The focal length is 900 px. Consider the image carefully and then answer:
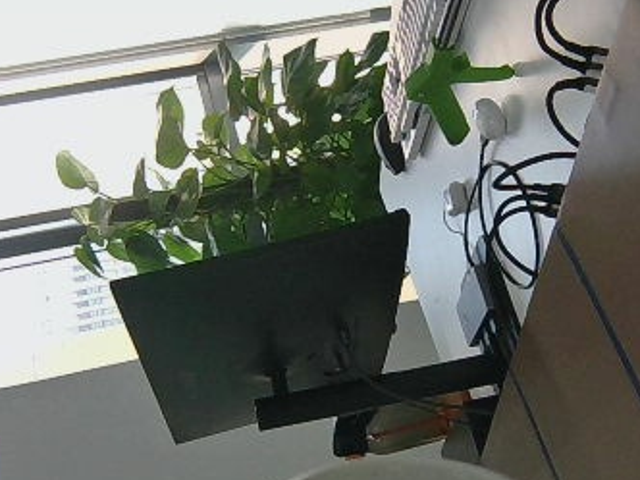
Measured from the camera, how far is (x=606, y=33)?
0.717 metres

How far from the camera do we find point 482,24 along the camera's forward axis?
1.009 metres

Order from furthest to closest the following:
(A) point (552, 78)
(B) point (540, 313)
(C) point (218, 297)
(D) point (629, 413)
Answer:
(C) point (218, 297), (A) point (552, 78), (B) point (540, 313), (D) point (629, 413)

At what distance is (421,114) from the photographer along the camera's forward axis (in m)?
1.276

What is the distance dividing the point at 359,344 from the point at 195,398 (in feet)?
0.726

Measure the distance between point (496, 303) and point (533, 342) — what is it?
0.891ft

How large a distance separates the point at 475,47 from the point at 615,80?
49.1 cm

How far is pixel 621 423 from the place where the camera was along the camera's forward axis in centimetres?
66.2

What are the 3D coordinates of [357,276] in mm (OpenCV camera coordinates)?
(43, 42, 1013)

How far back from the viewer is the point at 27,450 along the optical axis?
258.2 cm

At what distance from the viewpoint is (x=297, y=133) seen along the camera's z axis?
306.8cm

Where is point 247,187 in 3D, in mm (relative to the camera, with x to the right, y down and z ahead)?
(-245, -176, 3083)

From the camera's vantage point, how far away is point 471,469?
5.82 inches

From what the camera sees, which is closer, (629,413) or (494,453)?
(629,413)

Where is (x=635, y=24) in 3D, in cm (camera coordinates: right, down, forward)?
(19.0, -13.0, 53.6)

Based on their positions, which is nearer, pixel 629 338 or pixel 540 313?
pixel 629 338

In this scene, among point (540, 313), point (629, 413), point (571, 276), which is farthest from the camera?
point (540, 313)

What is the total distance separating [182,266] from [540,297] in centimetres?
35.4

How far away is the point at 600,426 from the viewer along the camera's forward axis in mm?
705

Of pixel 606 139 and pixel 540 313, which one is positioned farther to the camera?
pixel 540 313

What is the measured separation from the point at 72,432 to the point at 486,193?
186.9 cm

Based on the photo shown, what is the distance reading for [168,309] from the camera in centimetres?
96.0

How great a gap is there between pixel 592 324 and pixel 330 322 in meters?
0.448
